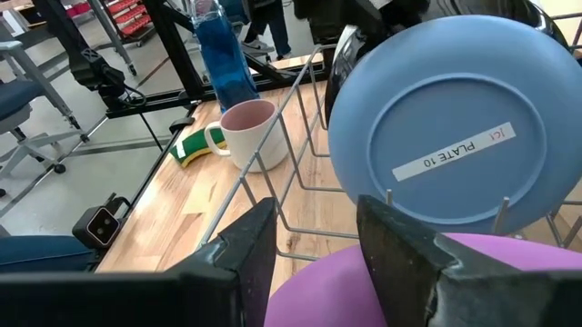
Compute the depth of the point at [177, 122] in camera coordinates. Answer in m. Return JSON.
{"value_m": 0.733}
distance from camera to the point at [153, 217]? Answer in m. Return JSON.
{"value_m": 0.477}
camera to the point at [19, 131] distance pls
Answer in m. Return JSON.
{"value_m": 2.726}
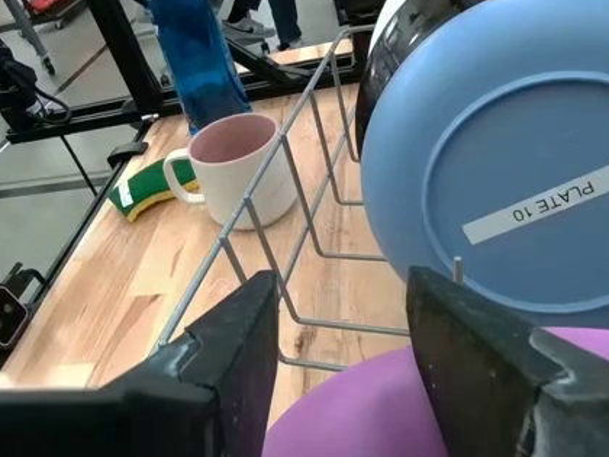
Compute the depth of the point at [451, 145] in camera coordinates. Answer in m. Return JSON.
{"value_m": 0.221}
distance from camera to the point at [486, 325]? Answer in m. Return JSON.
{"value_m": 0.076}
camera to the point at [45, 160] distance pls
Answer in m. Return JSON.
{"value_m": 2.797}
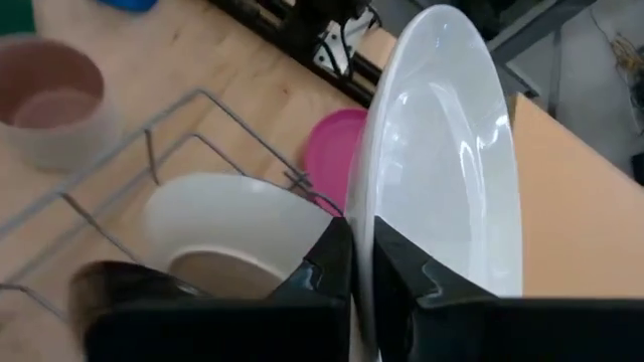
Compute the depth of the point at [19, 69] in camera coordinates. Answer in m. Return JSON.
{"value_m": 0.299}
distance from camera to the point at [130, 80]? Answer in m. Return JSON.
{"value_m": 0.406}
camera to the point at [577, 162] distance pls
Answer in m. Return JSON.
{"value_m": 0.804}
